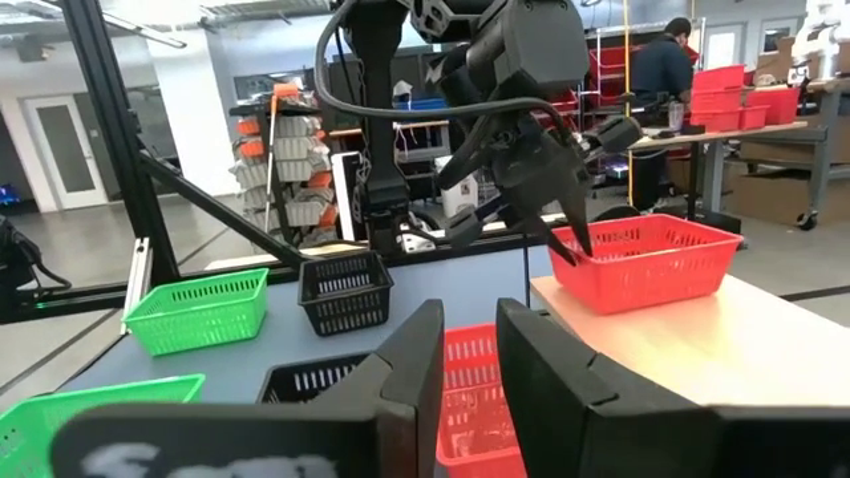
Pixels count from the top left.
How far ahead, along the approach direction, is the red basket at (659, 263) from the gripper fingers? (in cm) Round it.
~25 centimetres.

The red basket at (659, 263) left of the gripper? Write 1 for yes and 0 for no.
0

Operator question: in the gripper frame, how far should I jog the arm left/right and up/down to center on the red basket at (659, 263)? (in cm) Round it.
20 centimetres to the right, 10 centimetres down.

